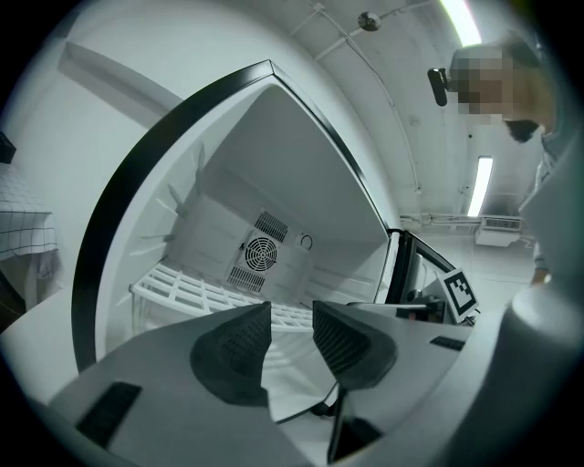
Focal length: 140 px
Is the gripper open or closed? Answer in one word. Open
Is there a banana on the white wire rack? No, there is no banana on the rack.
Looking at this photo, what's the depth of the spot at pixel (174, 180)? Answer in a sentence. It's roughly 7.9 cm from the lens.
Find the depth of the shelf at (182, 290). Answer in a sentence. It's about 12.5 cm away.
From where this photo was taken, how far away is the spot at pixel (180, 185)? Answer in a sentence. The spot at pixel (180, 185) sits about 9.5 cm away.
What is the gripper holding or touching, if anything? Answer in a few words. Nothing
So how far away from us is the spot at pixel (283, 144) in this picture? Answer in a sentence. That's 17.8 cm.
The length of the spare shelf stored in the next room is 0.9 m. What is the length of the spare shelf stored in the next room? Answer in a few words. 0.9 m
